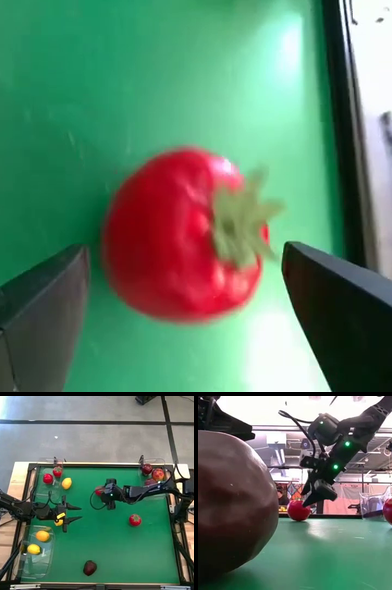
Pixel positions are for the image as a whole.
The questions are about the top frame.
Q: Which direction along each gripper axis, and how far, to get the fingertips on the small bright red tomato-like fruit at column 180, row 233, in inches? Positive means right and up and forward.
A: (-0.2, +0.1, +0.4)
